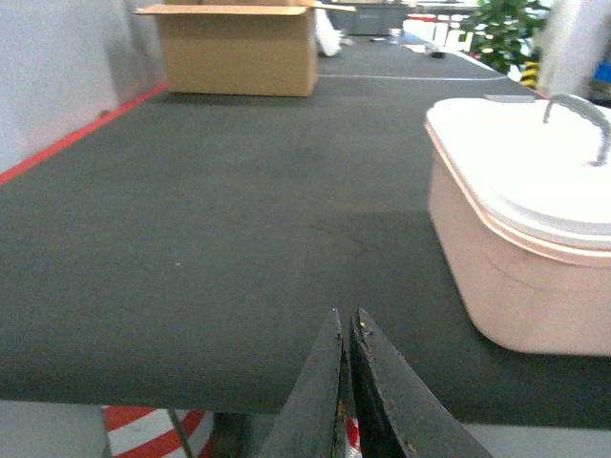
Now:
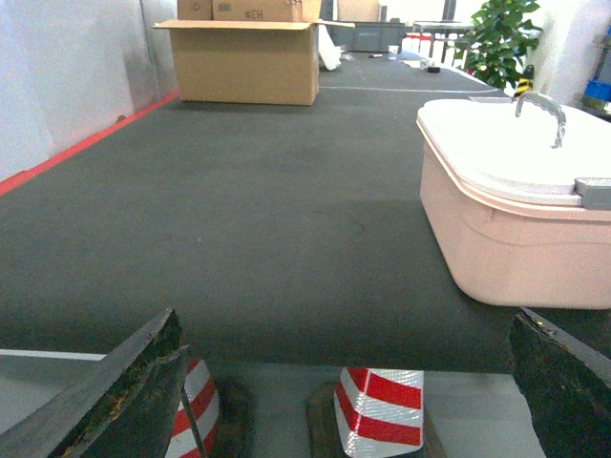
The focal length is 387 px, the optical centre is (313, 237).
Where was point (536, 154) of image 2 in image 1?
[575, 175]
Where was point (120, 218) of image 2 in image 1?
[91, 237]
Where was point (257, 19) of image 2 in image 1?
[249, 4]
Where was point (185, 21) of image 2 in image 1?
[172, 6]
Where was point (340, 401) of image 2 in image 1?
hidden
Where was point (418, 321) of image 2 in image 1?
[429, 369]
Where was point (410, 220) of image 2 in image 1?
[417, 237]
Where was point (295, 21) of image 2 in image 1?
[290, 5]
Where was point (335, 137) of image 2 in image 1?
[334, 134]
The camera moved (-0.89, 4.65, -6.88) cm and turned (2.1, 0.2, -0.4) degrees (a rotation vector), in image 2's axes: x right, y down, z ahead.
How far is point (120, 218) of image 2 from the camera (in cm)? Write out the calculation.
In image 1: (91, 237)
Lens distortion: small
With the camera's turn undone = (91, 237) rotated by (-2.1, -0.2, 0.4) degrees = (89, 250)
Shift in y = 250 − 218 = 32 px
Pixels from centre = 250 − 237 = 13 px
Depth = (focal length × move down − pixels from centre × move ahead) ÷ shift = (387 × 4.65 − 13 × (-6.88)) ÷ 32 = (1799.55 − (-89.44)) ÷ 32 = 1888.99 ÷ 32 = 59.0 cm
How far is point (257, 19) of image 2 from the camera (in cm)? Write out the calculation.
In image 1: (249, 4)
Lens distortion: small
With the camera's turn undone = (249, 4) rotated by (-2.1, -0.2, 0.4) degrees = (251, 22)
Shift in x = 251 − 257 = -6 px, too small to triangulate
Estimated depth ≈ 119.0 cm
